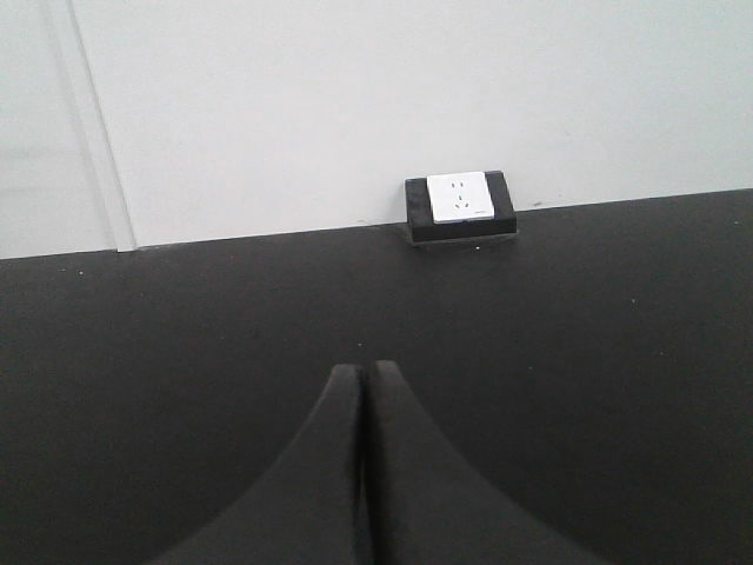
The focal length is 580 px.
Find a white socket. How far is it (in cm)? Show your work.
Pixel: (460, 198)
Edges: (429, 200), (489, 194)
Apparent size = sqrt((489 - 429)^2 + (200 - 194)^2) = 60 px
Physical size: about 8.5 cm
Depth = focal length * physical size / apparent size = 580 * 8.5 / 60 = 82.2 cm
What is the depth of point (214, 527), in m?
0.064
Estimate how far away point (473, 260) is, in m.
0.736
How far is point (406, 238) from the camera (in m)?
0.820
